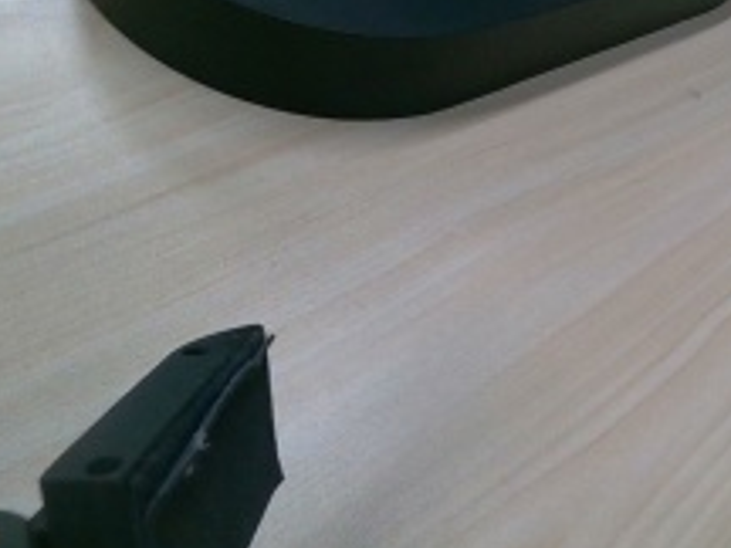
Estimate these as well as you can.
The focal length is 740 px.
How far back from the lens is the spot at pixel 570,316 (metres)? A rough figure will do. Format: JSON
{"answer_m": 0.19}

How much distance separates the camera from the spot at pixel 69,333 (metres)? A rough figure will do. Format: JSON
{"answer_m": 0.16}

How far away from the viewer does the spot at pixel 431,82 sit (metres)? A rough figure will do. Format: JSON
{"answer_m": 0.21}

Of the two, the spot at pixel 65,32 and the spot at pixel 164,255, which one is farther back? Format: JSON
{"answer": "spot at pixel 65,32"}

